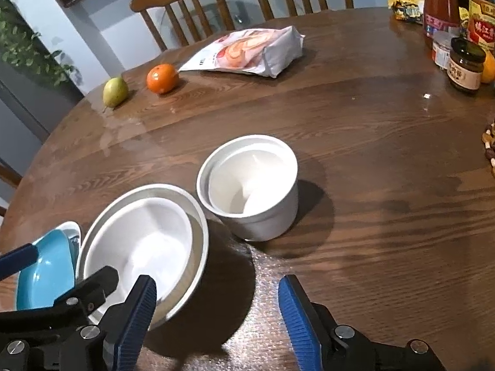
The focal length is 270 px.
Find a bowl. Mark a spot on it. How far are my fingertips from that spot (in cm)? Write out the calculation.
Where the fingertips would meet: at (220, 285), depth ~ 12.9 cm
Bowl: at (246, 181), depth ~ 25.2 cm
Forward = object depth - fingertip depth = 25.2 - 12.9 = 12.3 cm
Right of the fingertips ~ 2.5 cm
Down from the fingertips ~ -6.5 cm
Distance = sqrt(forward**2 + right**2 + down**2) = sqrt(12.3**2 + 2.5**2 + (-6.5)**2) = 14.1 cm
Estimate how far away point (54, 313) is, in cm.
10.4
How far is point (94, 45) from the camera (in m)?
1.118
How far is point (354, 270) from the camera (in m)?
0.196
